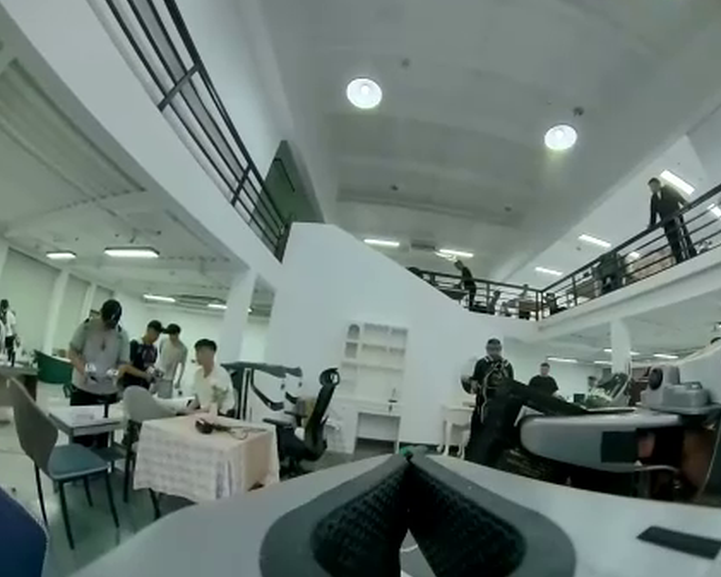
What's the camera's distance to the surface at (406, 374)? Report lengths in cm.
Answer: 415.5cm
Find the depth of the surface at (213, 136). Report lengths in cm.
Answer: 300.8cm
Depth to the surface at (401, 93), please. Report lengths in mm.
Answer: 4485mm
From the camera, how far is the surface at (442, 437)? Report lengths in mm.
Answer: 3791mm
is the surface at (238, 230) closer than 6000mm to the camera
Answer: yes
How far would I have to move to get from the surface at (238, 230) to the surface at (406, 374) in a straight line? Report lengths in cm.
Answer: 339.8cm
